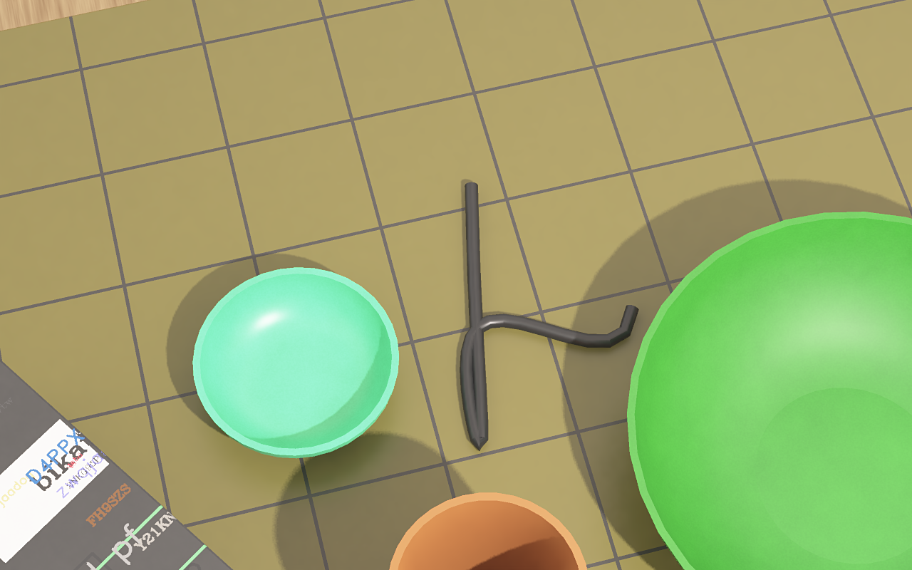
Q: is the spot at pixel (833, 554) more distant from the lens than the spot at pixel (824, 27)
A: Nope.
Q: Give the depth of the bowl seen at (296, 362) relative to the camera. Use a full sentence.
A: From where the picture was taken, the bowl seen at (296, 362) is about 82.3 centimetres away.
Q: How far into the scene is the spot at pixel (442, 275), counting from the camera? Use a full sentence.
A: From the lens, the spot at pixel (442, 275) is about 84.6 centimetres away.
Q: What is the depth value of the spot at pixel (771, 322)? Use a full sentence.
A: The spot at pixel (771, 322) lies at roughly 81.7 centimetres from the camera.
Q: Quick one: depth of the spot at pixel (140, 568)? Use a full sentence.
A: The estimated depth of the spot at pixel (140, 568) from the camera is 71.6 centimetres.
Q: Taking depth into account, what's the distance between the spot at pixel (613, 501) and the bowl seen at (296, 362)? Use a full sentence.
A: In the real scene, the spot at pixel (613, 501) and the bowl seen at (296, 362) are separated by 14.8 centimetres, point to point.
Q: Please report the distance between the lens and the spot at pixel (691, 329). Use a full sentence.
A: The spot at pixel (691, 329) lies at roughly 79.8 centimetres from the camera.
